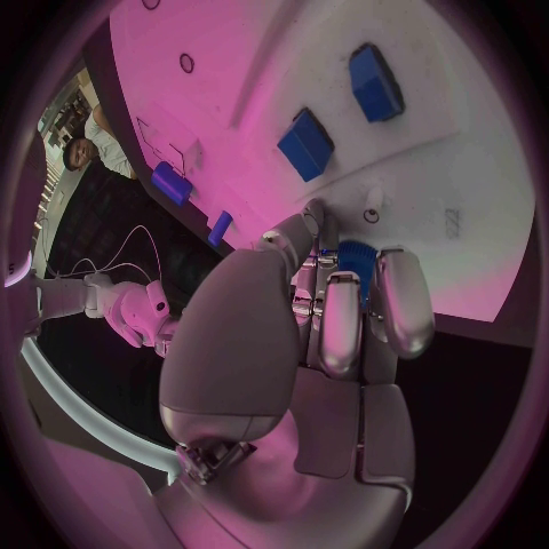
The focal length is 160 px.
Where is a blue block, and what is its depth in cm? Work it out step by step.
Pixel: (308, 145)
Edges: (291, 125), (324, 167)
Span in pixels = √((324 − 291)² + (167 − 125)²) = 53 px
Actual span ≈ 2.0 cm
Depth = focal length × actual span / span in pixels = 160 × 2.0 / 53 = 6.0 cm
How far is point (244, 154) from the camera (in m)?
0.103
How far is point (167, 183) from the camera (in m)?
0.179
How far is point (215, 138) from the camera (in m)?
0.107
